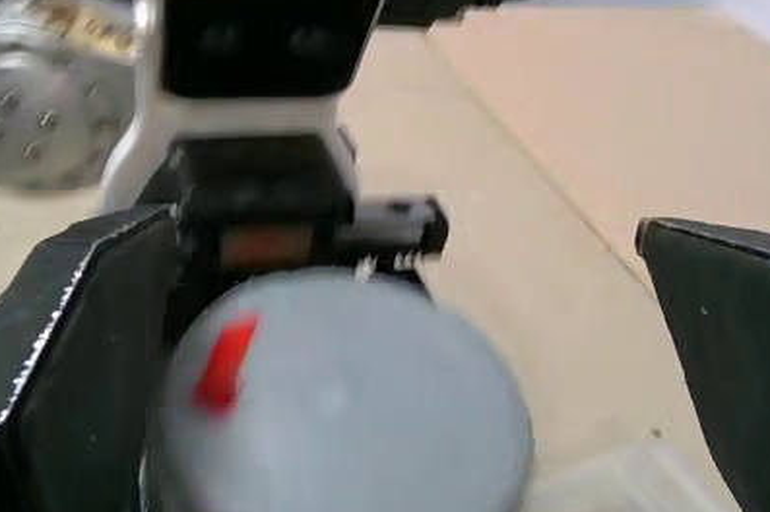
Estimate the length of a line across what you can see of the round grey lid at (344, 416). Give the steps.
Physical span: about 5.0 cm
Opposite edges: (170, 367), (528, 469)
Span in the image = sqrt((528 - 170)^2 + (469 - 367)^2) = 372 px
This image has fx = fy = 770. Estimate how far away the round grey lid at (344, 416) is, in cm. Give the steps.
Distance = focal length * physical span / span in the image = 770 * 5.0 / 372 = 10.3 cm
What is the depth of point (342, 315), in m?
0.11
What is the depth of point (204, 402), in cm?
10.3
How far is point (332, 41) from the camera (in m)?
0.15
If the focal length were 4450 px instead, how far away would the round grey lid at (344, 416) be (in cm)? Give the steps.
Distance = focal length * physical span / span in the image = 4450 * 5.0 / 372 = 59.8 cm
